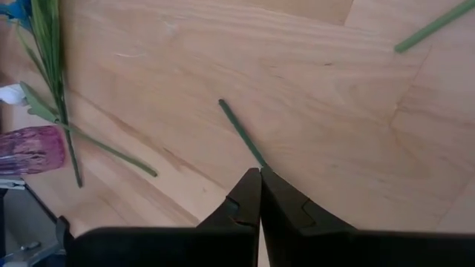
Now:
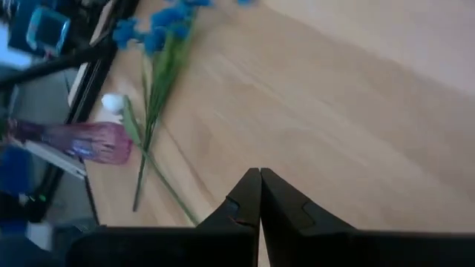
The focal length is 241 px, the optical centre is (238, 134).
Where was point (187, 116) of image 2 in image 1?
[89, 70]
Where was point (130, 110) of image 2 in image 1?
[36, 96]
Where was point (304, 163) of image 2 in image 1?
[196, 58]
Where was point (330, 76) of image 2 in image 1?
out of view
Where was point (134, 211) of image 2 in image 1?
[81, 186]
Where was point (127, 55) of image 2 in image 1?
[6, 37]
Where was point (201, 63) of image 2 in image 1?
[80, 11]
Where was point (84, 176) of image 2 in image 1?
[23, 185]
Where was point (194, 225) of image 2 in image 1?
[133, 165]
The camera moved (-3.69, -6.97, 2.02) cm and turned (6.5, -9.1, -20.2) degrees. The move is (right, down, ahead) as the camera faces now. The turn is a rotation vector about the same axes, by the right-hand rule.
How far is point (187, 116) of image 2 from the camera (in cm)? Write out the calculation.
Match in image 1: (89, 70)
Lens distortion: small
Without the rotation = (89, 70) rotated by (-6.5, 9.1, 20.2) degrees = (163, 65)
Parallax in y = 65 − 116 = -51 px
Pixels from centre = 65 − 134 = -69 px
Depth = (focal length × move down − pixels from centre × move ahead) ÷ parallax = (241 × (-6.97) − (-69) × 2.02) ÷ (-51) = (-1679.77 − (-139.38)) ÷ (-51) = -1540.39 ÷ (-51) = 30.2 cm
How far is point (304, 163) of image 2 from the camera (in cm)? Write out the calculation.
Match in image 1: (196, 58)
Lens distortion: small
Without the rotation = (196, 58) rotated by (-6.5, 9.1, 20.2) degrees = (258, 84)
Parallax in y = 84 − 163 = -79 px
Pixels from centre = 84 − 134 = -50 px
Depth = (focal length × move down − pixels from centre × move ahead) ÷ parallax = (241 × (-6.97) − (-50) × 2.02) ÷ (-79) = (-1679.77 − (-101)) ÷ (-79) = -1578.77 ÷ (-79) = 20.0 cm
